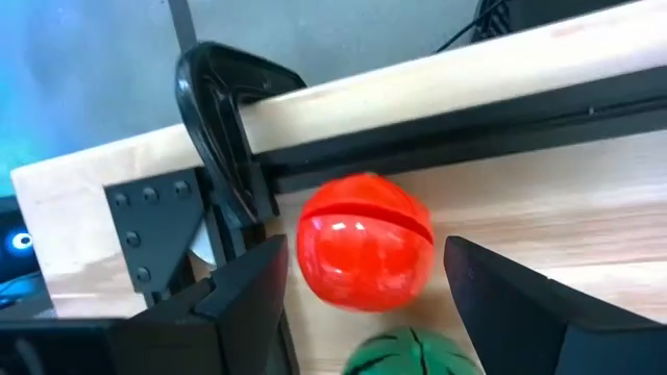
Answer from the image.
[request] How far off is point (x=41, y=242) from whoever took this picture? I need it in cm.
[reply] Close to 24.3 centimetres.
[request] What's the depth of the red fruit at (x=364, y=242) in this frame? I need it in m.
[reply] The depth is 0.116 metres.
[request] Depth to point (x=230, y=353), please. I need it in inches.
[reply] That's 2.5 inches.
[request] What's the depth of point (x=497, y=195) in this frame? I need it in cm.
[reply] Its depth is about 14.3 centimetres.
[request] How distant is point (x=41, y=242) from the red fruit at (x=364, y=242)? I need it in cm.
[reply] Around 25.9 centimetres, point to point.
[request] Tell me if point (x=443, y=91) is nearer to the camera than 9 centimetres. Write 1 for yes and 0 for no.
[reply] 0
